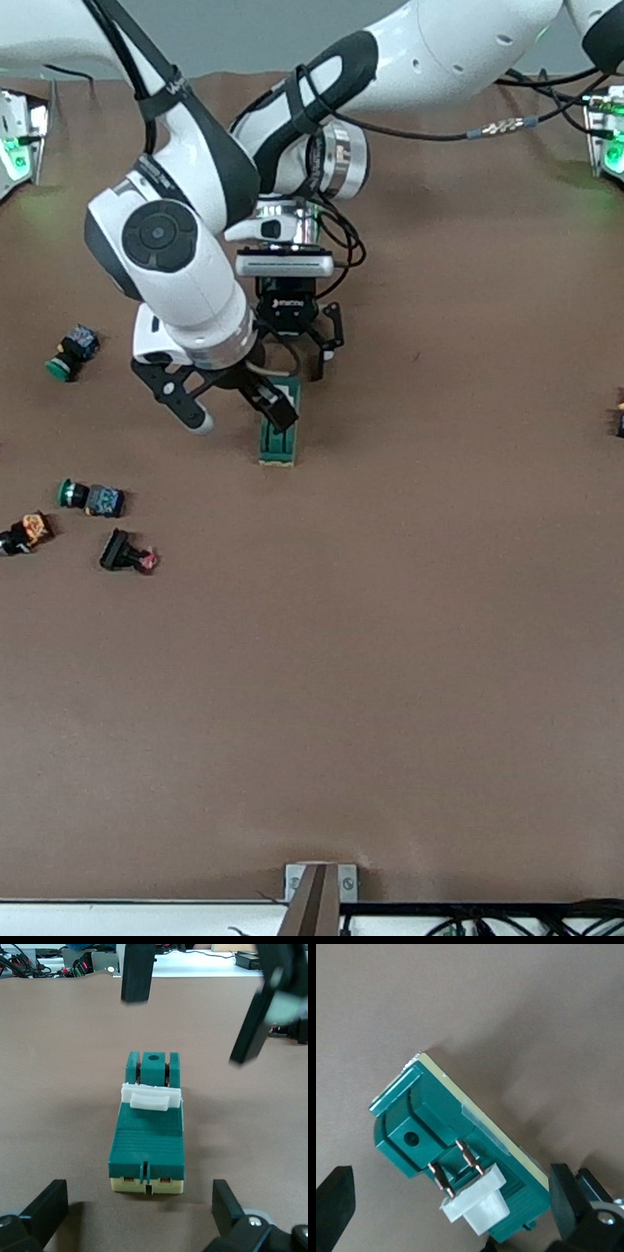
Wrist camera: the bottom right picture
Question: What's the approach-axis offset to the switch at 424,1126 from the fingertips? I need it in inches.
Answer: 0.6 inches along the approach axis.

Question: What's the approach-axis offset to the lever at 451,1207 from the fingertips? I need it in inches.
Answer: 0.5 inches along the approach axis.

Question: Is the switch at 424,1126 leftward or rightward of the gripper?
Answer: Pretty sure it's left.

